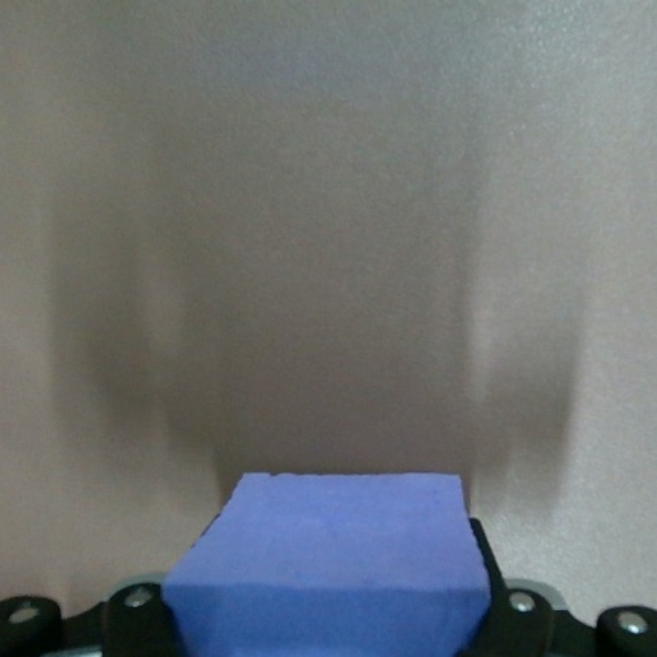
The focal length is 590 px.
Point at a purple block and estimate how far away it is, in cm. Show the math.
Pixel: (327, 585)
Endpoints: (164, 586), (488, 586)
Size in pixels = 488 - 164 = 324 px
Physical size ≈ 6.1 cm
Distance = focal length · physical size / size in pixels = 590 · 6.1 / 324 = 11.1 cm
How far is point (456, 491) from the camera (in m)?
0.154
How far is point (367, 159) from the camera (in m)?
0.155
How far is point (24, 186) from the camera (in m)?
0.162
